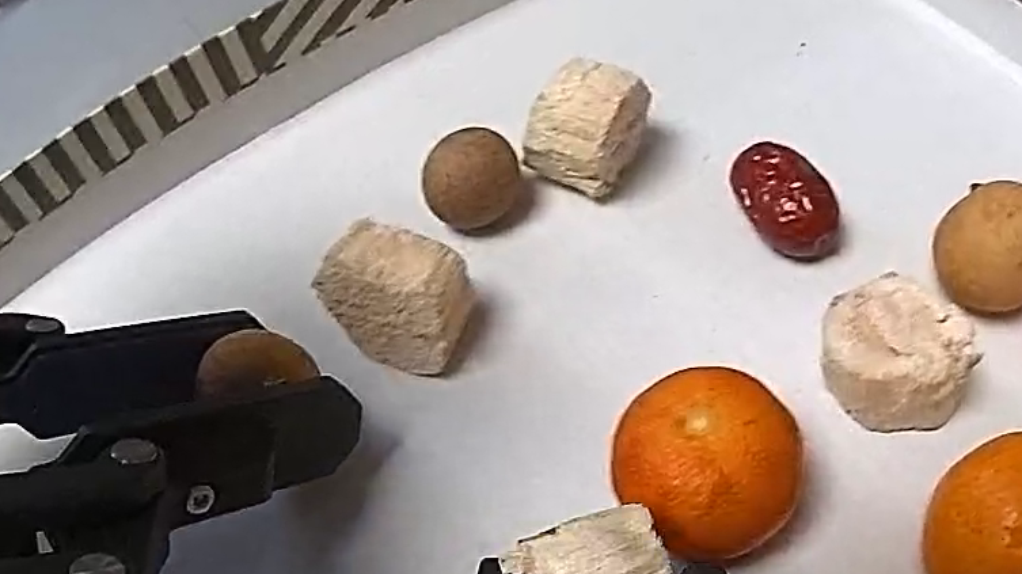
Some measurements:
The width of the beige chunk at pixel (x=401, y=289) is 1.3 inches.
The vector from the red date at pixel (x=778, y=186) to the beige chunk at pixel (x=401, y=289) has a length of 3.2 inches.
